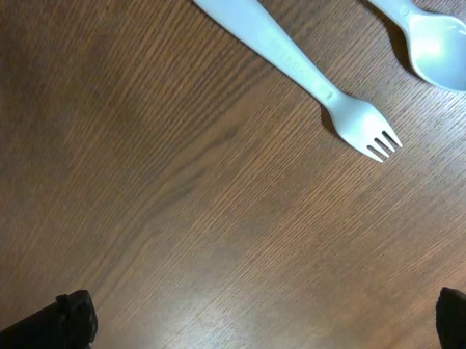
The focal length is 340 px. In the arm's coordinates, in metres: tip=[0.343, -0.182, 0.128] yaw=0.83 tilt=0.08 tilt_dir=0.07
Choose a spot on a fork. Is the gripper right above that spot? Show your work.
Fork: pixel (243, 17)
Where the gripper would land: (246, 141)
Error right in the image ≈ 0.000 m
Error up in the image ≈ 0.072 m
Image right, in the arm's axes = (cos(yaw), sin(yaw)) = (cos(0.83), sin(0.83)) = (0.675, 0.738)
Image up, in the arm's axes = (-sin(yaw), cos(yaw)) = (-0.738, 0.675)
Move = error right × image right + error up × image up = 0.000 × (0.675, 0.738) + 0.072 × (-0.738, 0.675) = (-0.053, 0.049) m
Goal = tip + move = (0.343, -0.182) + (-0.053, 0.049) = (0.290, -0.133) m
Length of the move = √((-0.053)² + 0.049²) = 0.072 m
Lined up (within 0.02 m)? 0.072 ≥ 0.02, so no
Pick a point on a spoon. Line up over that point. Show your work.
Spoon: pixel (448, 57)
Where the gripper would land: (246, 141)
Error right in the image ≈ 0.114 m
Error up in the image ≈ 0.052 m
Image right, in the arm's axes = (cos(yaw), sin(yaw)) = (cos(0.83), sin(0.83)) = (0.675, 0.738)
Image up, in the arm's axes = (-sin(yaw), cos(yaw)) = (-0.738, 0.675)
Move = error right × image right + error up × image up = 0.114 × (0.675, 0.738) + 0.052 × (-0.738, 0.675) = (0.039, 0.119) m
Goal = tip + move = (0.343, -0.182) + (0.039, 0.119) = (0.382, -0.063) m
Length of the move = √(0.039² + 0.119²) = 0.125 m
Lined up before moving (within 0.02 m)? 0.125 ≥ 0.02, so no
